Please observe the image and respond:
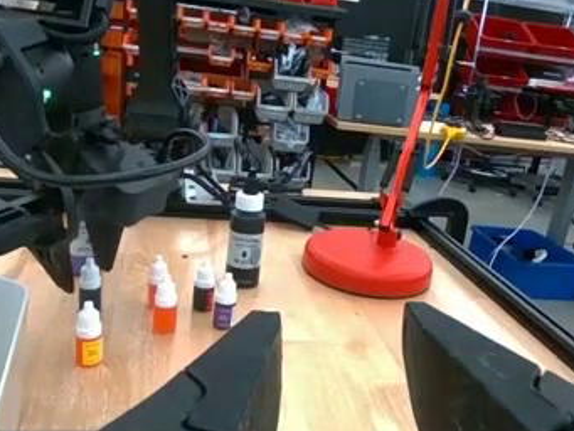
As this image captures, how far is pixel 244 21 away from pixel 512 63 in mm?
2467

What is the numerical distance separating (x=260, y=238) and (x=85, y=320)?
0.662 ft

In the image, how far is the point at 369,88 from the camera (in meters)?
2.435

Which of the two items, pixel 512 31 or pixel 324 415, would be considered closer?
pixel 324 415

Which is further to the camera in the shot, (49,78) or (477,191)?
(477,191)

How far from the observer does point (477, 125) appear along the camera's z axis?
277.3 centimetres

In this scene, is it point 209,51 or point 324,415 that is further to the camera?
point 209,51

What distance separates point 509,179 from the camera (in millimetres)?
4881

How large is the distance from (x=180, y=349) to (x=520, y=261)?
2.702m

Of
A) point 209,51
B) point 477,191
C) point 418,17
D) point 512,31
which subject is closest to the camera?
point 209,51

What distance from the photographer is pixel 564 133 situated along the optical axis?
9.956ft

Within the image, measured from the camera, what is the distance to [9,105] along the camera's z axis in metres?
0.299

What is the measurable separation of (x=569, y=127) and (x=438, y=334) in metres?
3.870

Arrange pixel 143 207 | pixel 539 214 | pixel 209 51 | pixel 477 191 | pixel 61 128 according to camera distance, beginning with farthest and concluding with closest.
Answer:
pixel 477 191, pixel 539 214, pixel 209 51, pixel 143 207, pixel 61 128

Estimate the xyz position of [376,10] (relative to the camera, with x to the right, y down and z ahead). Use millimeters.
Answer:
(819, -1870, 5019)

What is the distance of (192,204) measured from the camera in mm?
734

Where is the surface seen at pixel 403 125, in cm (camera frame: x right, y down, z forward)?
(52.8, -40.7, 247.9)

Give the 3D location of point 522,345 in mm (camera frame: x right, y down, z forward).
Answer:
(218, 121, 495)

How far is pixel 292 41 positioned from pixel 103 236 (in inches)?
84.91

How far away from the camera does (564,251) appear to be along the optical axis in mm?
2912

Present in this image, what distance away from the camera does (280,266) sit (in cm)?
60.8

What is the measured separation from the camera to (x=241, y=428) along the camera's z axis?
0.197 feet

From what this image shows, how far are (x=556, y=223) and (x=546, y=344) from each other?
3010 millimetres
